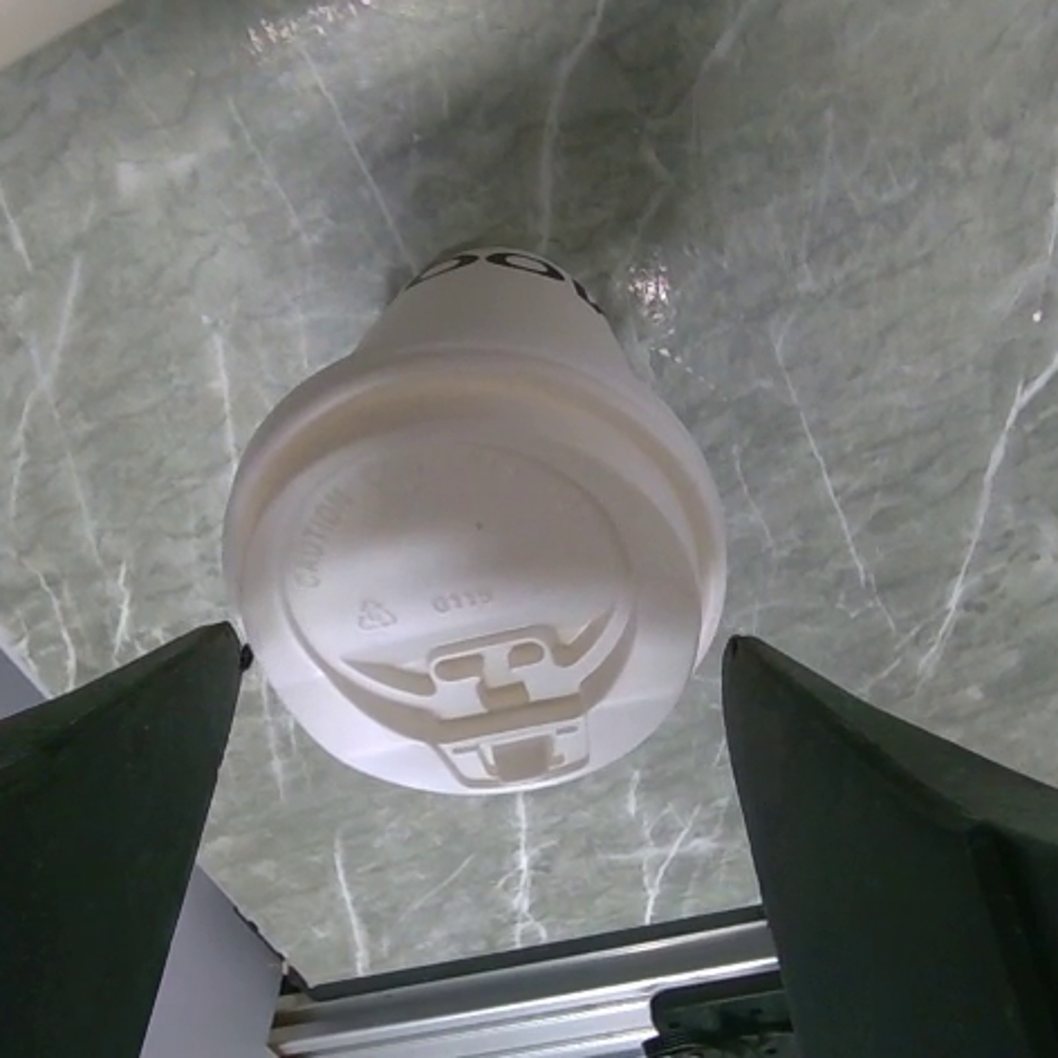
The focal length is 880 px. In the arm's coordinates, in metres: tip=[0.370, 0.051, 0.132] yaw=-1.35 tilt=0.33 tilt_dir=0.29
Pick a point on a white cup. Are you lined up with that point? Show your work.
White cup: pixel (474, 543)
Spot straight below the gripper: (477, 647)
Error right in the image ≈ 0.000 m
Error up in the image ≈ 0.025 m
Image right, in the arm's axes = (cos(yaw), sin(yaw)) = (cos(-1.35), sin(-1.35)) = (0.219, -0.976)
Image up, in the arm's axes = (-sin(yaw), cos(yaw)) = (0.976, 0.219)
Move = error right * image right + error up * image up = 0.000 * (0.219, -0.976) + 0.025 * (0.976, 0.219) = (0.024, 0.005) m
New position = tip + move = (0.370, 0.051) + (0.024, 0.005) = (0.394, 0.056) m
Length of the move = sqrt(0.024^2 + 0.005^2) = 0.025 m
Lined up (within 0.02 m)? 0.025 >= 0.02, so no
